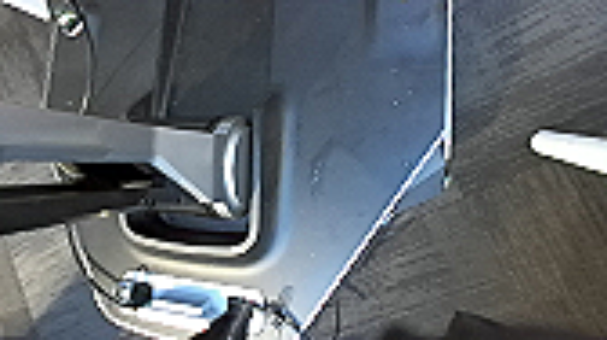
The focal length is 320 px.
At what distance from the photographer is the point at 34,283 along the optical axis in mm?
986

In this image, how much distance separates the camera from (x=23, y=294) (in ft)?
3.29

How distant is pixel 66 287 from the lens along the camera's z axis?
0.95 m

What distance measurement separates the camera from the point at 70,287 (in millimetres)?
946
